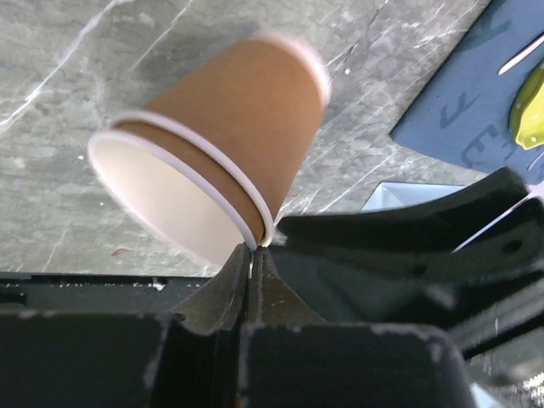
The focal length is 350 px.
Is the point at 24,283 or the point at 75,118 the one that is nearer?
the point at 75,118

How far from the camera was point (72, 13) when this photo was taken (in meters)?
0.178

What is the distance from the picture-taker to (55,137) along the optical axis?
0.708ft

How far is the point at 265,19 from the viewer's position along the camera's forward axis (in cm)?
22.6

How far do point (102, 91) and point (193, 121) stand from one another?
11.8cm

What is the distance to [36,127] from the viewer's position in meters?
0.207

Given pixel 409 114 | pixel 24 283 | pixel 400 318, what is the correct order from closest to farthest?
pixel 400 318, pixel 24 283, pixel 409 114

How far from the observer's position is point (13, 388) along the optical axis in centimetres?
2.9

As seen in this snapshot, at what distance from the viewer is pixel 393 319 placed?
15.4cm

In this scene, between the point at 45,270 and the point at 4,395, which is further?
the point at 45,270

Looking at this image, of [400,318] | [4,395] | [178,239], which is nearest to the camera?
[4,395]

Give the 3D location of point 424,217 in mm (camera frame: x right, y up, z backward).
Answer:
(74, -6, -170)

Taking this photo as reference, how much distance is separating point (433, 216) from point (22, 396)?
0.171 metres

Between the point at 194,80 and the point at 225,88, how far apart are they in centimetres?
1.5

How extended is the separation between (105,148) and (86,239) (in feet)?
0.566

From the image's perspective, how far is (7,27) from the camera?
0.171 metres

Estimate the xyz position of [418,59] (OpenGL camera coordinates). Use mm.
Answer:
(130, 127, -312)

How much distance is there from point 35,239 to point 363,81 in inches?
11.41

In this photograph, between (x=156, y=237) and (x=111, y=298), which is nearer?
(x=156, y=237)

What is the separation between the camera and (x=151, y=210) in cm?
18.0

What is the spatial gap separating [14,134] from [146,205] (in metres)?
0.100

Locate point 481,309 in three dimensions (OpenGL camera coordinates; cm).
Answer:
(7.4, -3.7, -12.4)

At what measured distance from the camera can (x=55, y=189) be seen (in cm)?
23.9
